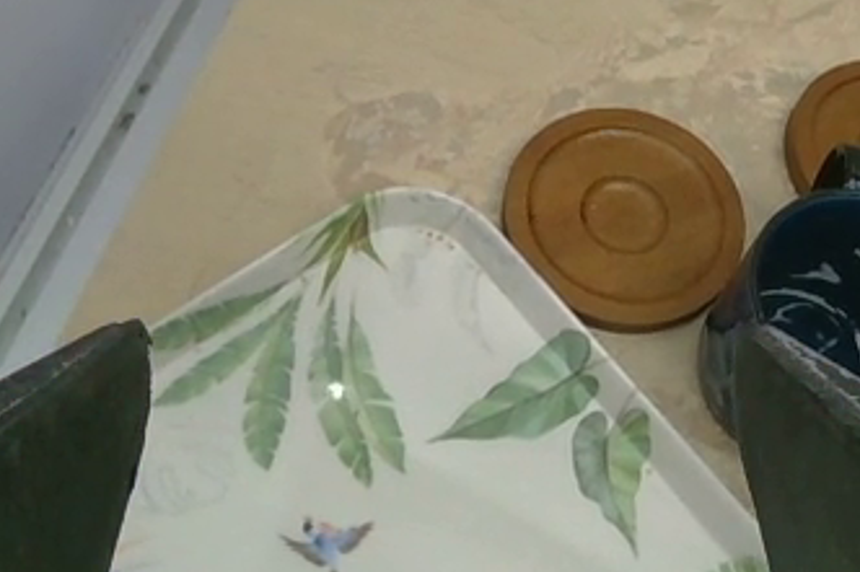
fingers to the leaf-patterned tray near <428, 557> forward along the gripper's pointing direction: 0.06 metres
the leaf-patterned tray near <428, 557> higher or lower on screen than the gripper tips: lower
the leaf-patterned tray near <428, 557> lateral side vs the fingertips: left
